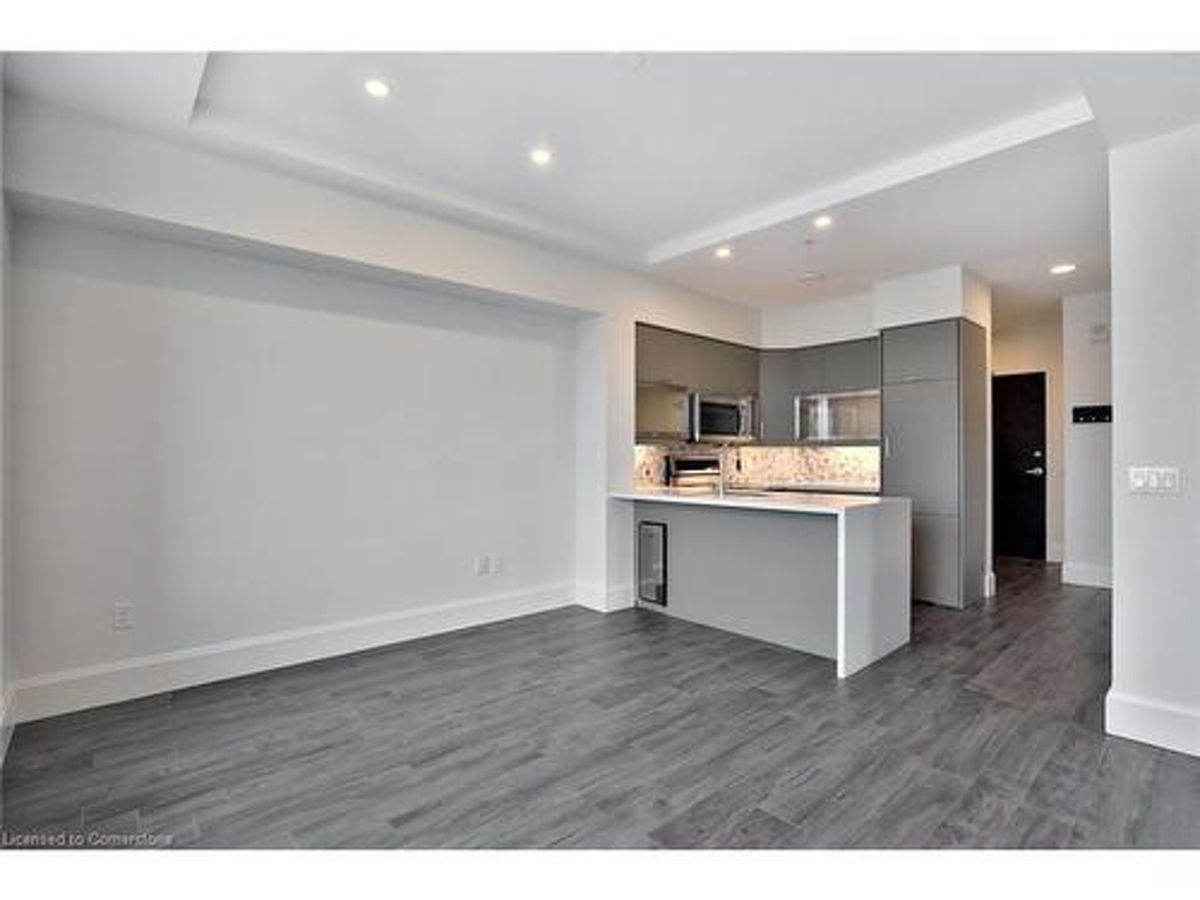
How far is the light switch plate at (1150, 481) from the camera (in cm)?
256.8
